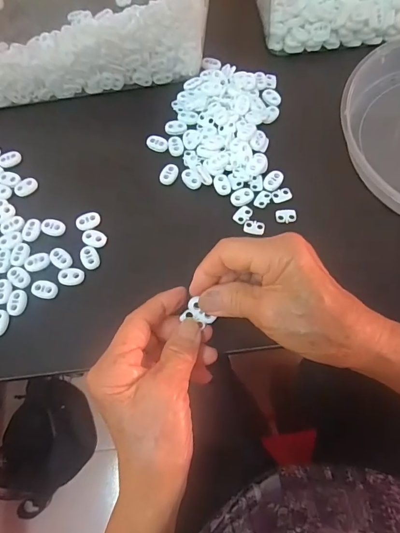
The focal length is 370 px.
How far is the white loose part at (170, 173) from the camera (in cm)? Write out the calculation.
Endpoints: (168, 164), (168, 185)
Physical span ≈ 2.1 cm
Apparent span = 185 - 164 = 21 px
Distance = focal length · physical span / apparent span = 370 · 2.1 / 21 = 37.0 cm
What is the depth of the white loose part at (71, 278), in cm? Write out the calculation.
Endpoints: (57, 277), (84, 277)
Physical span ≈ 2.4 cm
Apparent span = 84 - 57 = 27 px
Distance = focal length · physical span / apparent span = 370 · 2.4 / 27 = 32.9 cm
